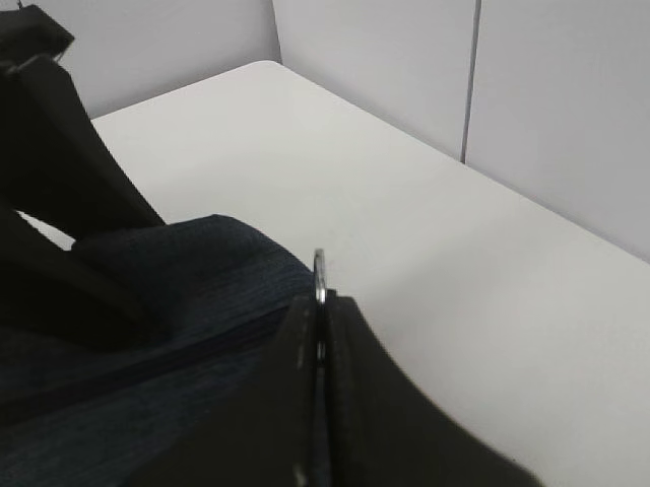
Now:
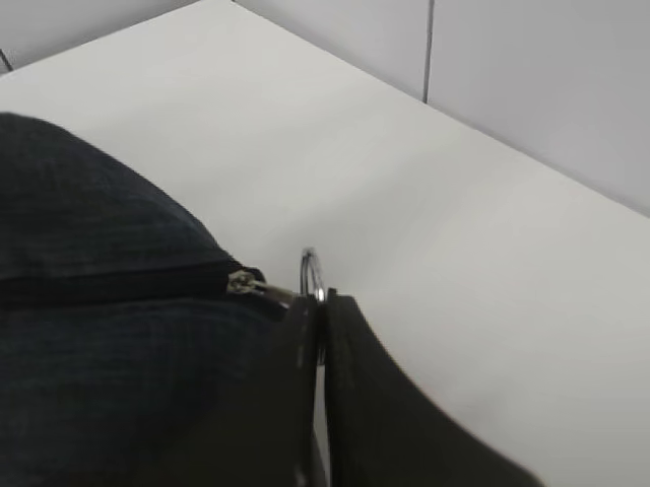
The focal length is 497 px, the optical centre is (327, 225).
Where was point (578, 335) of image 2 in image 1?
[621, 397]
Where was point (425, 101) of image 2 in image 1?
[464, 162]
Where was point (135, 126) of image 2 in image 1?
[194, 178]
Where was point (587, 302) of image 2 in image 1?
[629, 365]
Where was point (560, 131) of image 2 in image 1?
[599, 196]
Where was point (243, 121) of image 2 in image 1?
[293, 176]
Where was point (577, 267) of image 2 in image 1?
[619, 329]
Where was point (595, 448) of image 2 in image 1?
out of view
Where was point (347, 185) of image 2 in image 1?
[392, 240]
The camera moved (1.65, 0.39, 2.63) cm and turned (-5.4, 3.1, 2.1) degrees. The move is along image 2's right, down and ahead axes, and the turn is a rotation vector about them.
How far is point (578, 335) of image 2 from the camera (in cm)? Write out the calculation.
In image 1: (621, 397)
Lens distortion: small
Corrected for the turn = (621, 397) rotated by (5.4, -3.1, -2.1) degrees = (584, 332)
Shift in x = 584 - 578 = 6 px, too small to triangulate
Depth ≈ 29.7 cm
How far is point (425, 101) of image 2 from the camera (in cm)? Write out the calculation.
In image 1: (464, 162)
Lens distortion: small
Corrected for the turn = (464, 162) rotated by (5.4, -3.1, -2.1) degrees = (434, 110)
Shift in x = 434 - 425 = 9 px, too small to triangulate
Depth ≈ 51.0 cm
